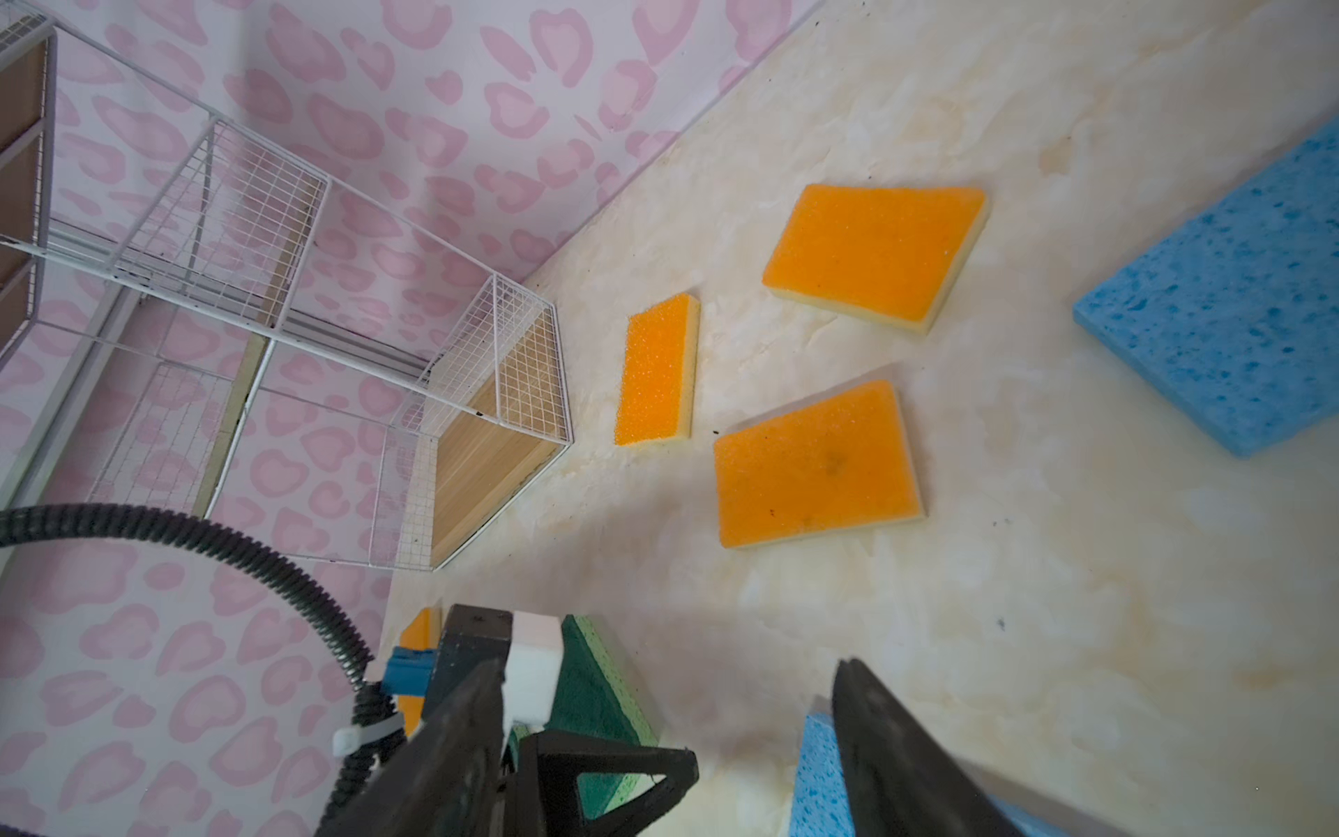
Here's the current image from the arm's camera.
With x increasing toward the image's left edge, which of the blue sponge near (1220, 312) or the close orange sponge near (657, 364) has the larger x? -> the close orange sponge
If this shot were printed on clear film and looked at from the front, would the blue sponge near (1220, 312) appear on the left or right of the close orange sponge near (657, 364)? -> right
